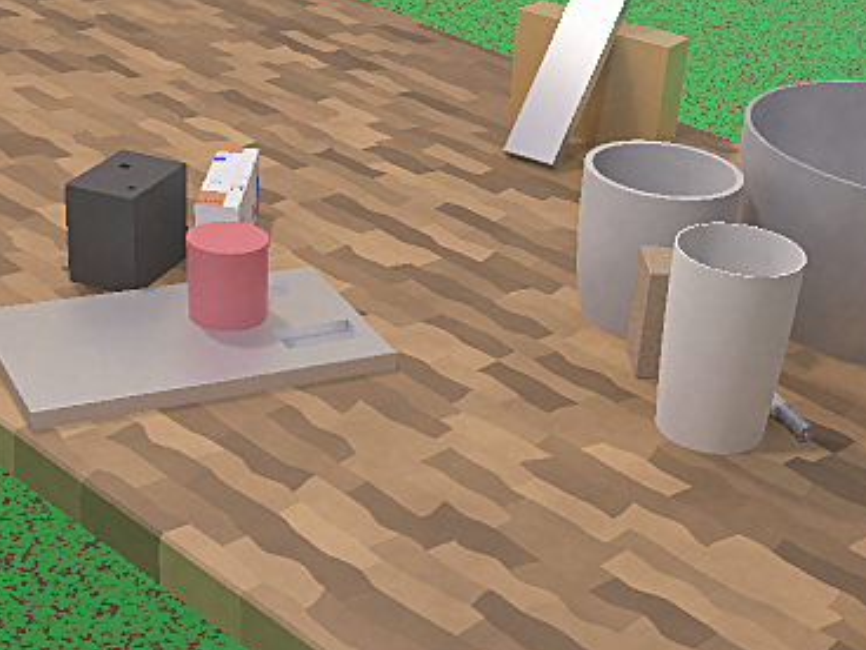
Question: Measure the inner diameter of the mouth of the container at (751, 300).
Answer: 0.064m

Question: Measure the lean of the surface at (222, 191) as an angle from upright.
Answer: 90°

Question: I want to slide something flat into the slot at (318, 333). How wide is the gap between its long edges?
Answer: 0.023m

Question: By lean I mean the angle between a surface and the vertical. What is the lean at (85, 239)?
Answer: 0°

